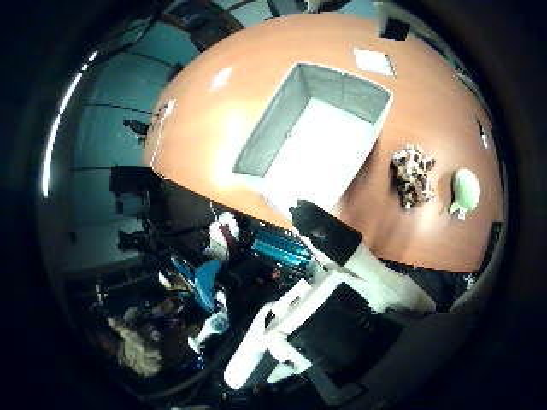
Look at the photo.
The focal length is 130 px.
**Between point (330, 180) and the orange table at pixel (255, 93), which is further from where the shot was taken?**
The orange table at pixel (255, 93).

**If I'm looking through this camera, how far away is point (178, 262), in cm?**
54.0 centimeters.

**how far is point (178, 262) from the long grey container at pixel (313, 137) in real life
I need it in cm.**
82.6 centimeters.

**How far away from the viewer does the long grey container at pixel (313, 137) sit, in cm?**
35.5 centimeters.

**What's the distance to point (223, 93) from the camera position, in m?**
0.521 meters.

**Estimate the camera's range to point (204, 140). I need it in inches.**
23.3 inches.

